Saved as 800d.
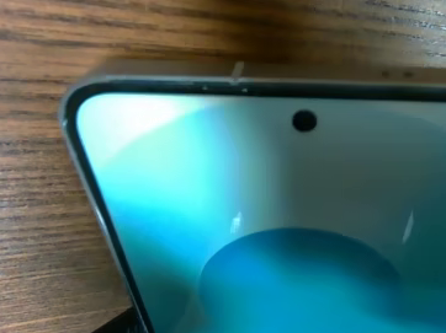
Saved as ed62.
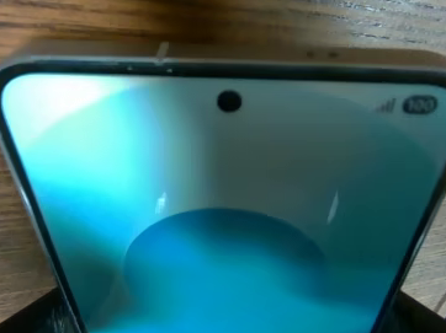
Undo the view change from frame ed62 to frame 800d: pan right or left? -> right
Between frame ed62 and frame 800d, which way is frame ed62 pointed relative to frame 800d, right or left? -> right
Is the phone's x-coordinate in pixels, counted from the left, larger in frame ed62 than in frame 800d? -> no
